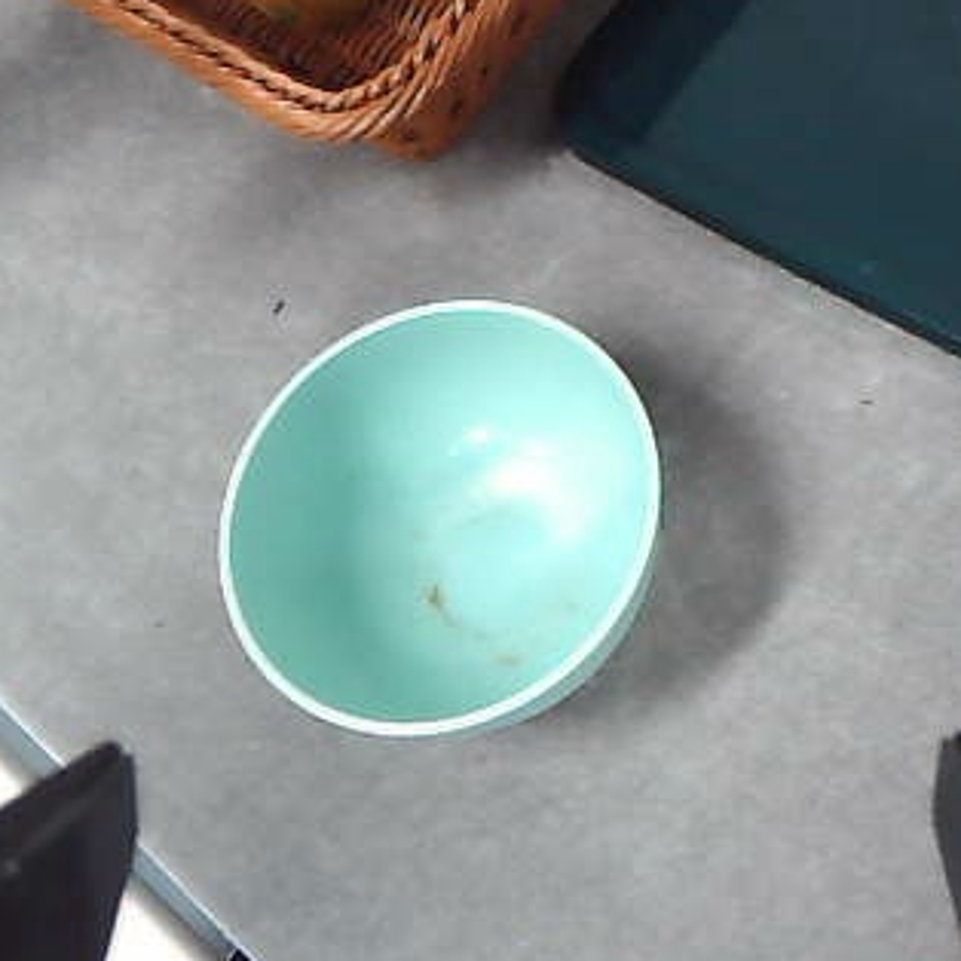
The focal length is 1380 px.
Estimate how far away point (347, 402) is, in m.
0.388
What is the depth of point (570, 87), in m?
0.463
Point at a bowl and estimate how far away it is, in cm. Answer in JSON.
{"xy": [439, 518], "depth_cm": 41.0}
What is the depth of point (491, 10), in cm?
41.2
